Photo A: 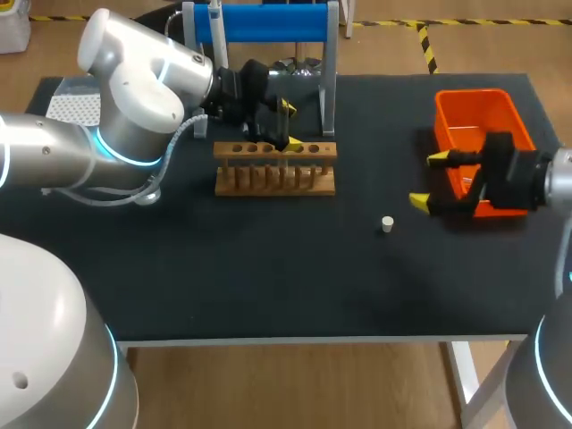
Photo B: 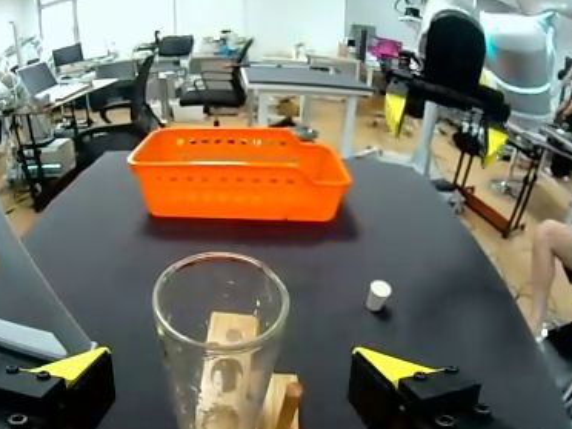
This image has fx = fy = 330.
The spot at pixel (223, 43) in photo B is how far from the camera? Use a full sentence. The spot at pixel (223, 43) in photo B sits 3527mm from the camera.
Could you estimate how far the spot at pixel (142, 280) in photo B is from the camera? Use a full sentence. The estimated depth of the spot at pixel (142, 280) in photo B from the camera is 327mm.
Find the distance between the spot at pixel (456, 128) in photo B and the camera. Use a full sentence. The spot at pixel (456, 128) in photo B is at a depth of 4527mm.
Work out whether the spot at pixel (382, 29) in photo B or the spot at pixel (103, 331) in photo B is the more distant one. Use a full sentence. As for the spot at pixel (382, 29) in photo B and the spot at pixel (103, 331) in photo B, the farther away is the spot at pixel (382, 29) in photo B.
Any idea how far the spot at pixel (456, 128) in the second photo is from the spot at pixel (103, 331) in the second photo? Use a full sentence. A string stretched from the spot at pixel (456, 128) in the second photo to the spot at pixel (103, 331) in the second photo would measure 5353mm.
